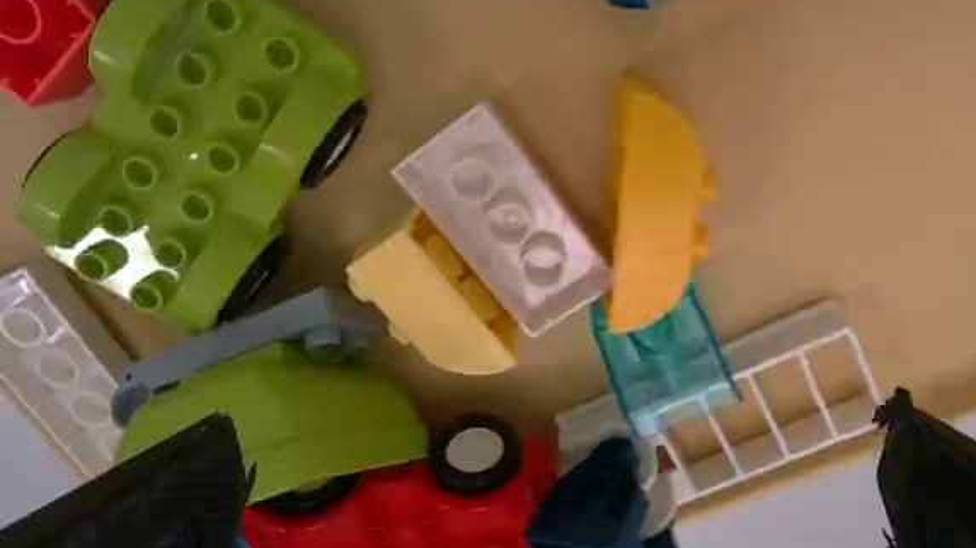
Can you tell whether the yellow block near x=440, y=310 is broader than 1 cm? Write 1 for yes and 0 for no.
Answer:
1
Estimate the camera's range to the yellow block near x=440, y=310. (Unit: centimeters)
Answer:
Approx. 17.4 cm
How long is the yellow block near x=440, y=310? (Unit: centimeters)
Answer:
Approx. 4.6 cm
